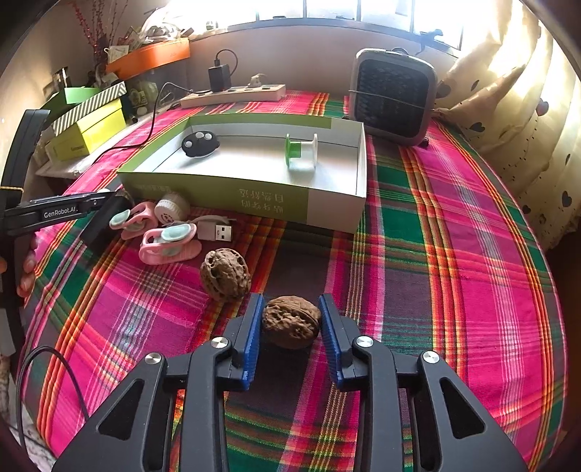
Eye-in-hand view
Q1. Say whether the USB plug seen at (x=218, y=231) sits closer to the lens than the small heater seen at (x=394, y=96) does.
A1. yep

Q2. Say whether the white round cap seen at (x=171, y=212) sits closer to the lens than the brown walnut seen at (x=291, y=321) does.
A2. nope

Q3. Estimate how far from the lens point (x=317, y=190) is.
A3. around 13.8 cm

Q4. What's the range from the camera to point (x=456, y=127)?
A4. around 37.0 cm

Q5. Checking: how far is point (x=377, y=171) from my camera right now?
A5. around 21.8 cm

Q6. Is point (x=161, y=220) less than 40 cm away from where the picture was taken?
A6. yep

